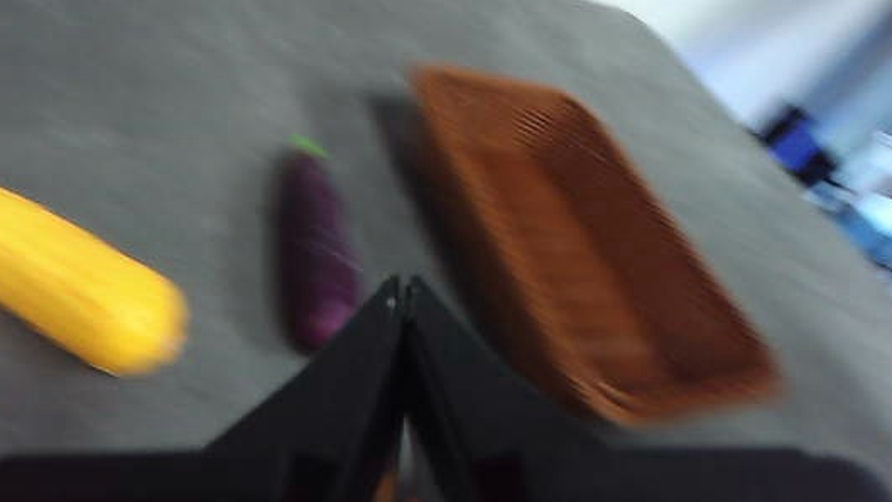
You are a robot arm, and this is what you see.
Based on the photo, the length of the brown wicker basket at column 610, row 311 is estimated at 29 cm.
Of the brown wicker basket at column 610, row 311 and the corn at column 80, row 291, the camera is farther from the brown wicker basket.
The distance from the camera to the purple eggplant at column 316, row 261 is 40 cm.
